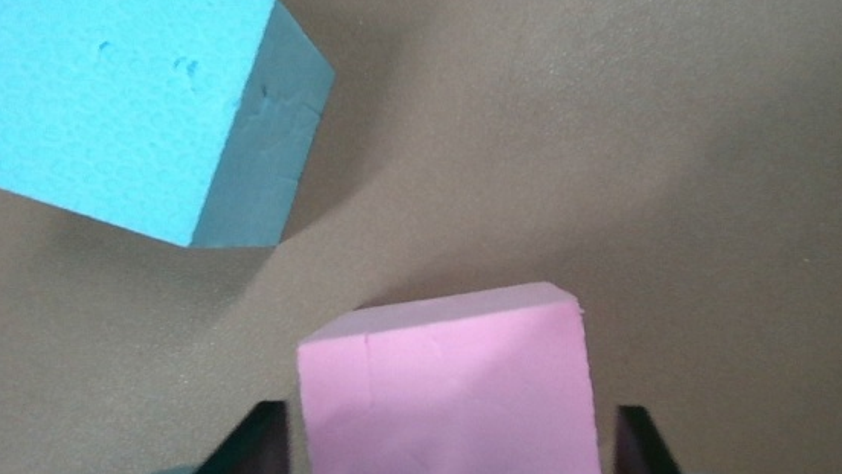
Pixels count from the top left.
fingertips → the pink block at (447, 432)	0.039 metres
